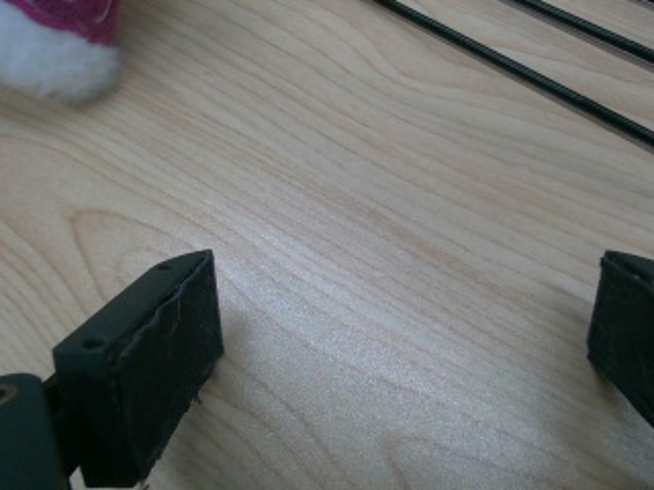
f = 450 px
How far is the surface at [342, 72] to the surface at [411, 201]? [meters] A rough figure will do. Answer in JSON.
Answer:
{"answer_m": 0.05}
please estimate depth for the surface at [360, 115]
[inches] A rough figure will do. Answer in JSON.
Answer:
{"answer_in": 5}
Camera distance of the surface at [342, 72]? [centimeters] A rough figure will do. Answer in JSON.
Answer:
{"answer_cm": 14}
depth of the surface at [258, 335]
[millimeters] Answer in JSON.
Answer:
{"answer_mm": 102}
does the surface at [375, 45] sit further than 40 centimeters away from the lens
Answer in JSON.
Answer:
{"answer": false}
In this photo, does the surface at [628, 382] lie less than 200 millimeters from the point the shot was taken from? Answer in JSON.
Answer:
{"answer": true}
